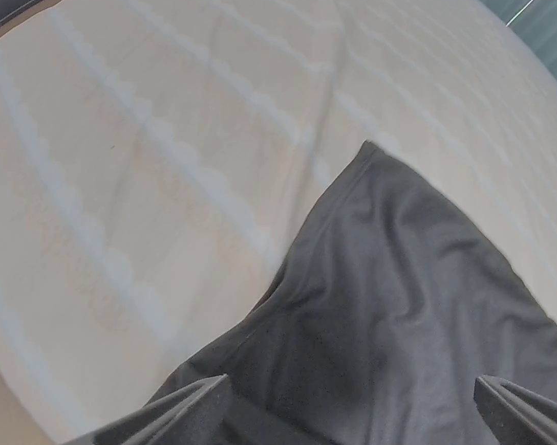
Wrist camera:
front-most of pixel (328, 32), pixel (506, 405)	Pixel (506, 405)
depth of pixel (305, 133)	0.208 m
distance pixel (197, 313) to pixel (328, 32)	0.319 m
